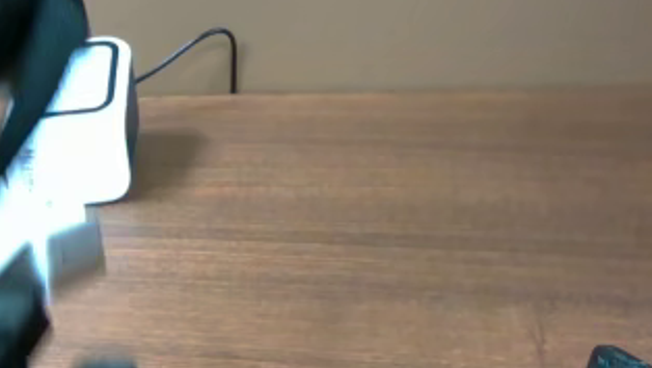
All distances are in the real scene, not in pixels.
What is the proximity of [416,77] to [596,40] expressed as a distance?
15.3 centimetres

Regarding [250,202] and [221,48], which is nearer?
[250,202]

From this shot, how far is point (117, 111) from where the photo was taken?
46.1 centimetres

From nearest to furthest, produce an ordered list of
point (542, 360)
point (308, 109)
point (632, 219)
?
point (542, 360) < point (632, 219) < point (308, 109)

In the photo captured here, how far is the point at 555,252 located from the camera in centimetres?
41.2

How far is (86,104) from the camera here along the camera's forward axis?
46.3 centimetres

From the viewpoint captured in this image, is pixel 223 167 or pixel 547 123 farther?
pixel 547 123

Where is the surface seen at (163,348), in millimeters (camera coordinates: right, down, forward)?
(-86, 86, 353)

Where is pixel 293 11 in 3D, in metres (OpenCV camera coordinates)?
(-0.029, -0.153, 0.587)

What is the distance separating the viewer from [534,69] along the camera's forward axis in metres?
0.605

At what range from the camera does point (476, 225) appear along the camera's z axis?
437 millimetres

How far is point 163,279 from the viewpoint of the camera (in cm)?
40.0

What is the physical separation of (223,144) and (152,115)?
0.313 feet

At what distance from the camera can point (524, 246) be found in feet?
1.376

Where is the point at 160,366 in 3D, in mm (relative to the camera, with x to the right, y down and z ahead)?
(-84, 92, 342)

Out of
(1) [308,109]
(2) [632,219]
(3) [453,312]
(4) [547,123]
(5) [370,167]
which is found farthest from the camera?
(1) [308,109]

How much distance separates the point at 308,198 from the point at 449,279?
0.121m

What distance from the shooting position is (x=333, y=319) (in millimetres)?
370

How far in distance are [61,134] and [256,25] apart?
0.219 m

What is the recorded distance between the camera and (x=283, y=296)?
0.385m

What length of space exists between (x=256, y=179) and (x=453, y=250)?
0.506 feet

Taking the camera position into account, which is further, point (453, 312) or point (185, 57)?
point (185, 57)
